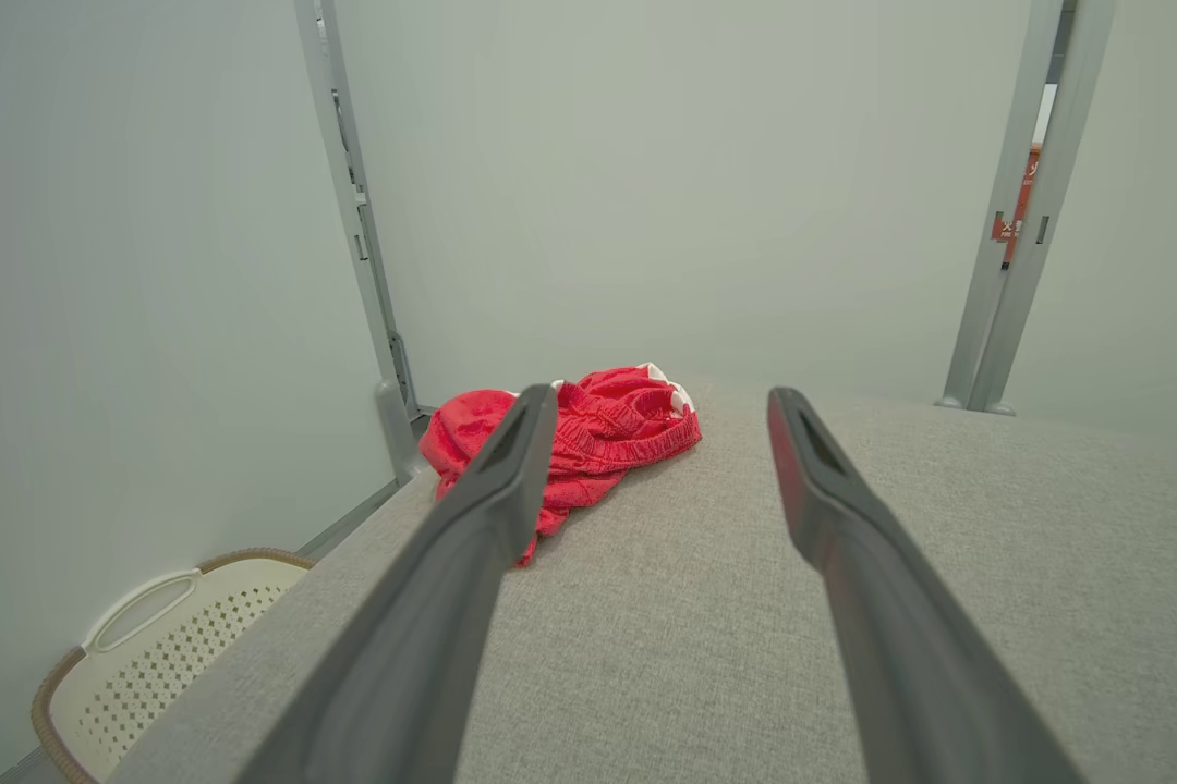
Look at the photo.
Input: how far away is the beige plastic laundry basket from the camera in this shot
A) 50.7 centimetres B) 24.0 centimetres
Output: A
